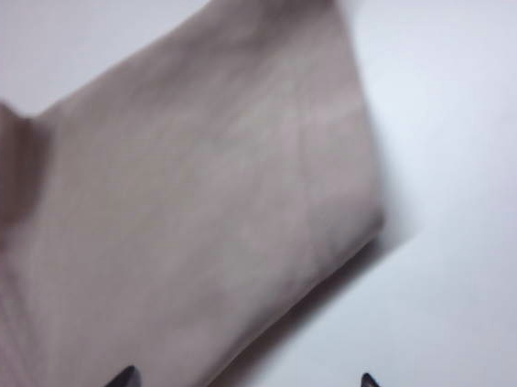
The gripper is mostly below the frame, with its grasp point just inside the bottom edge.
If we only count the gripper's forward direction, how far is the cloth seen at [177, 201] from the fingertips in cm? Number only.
11
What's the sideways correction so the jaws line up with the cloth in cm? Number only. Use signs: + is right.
-4
